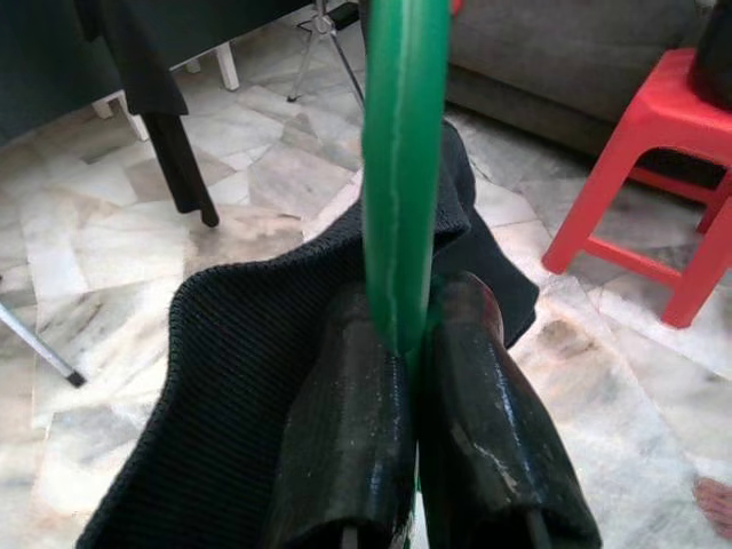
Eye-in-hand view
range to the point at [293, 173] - 127.3 centimeters
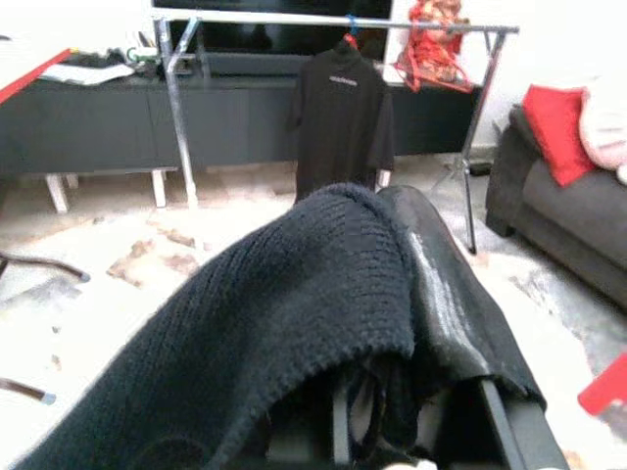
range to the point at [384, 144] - 122.6 centimeters
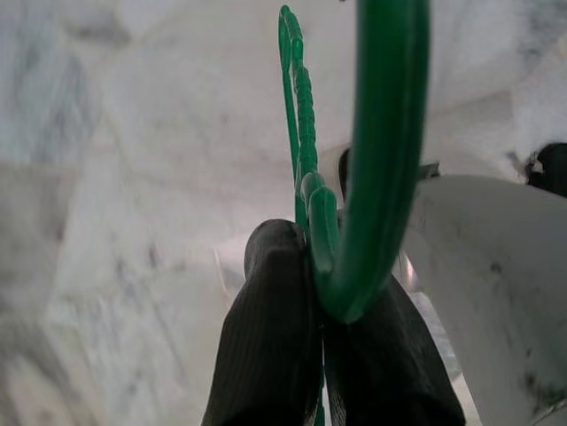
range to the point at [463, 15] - 53.1 centimeters
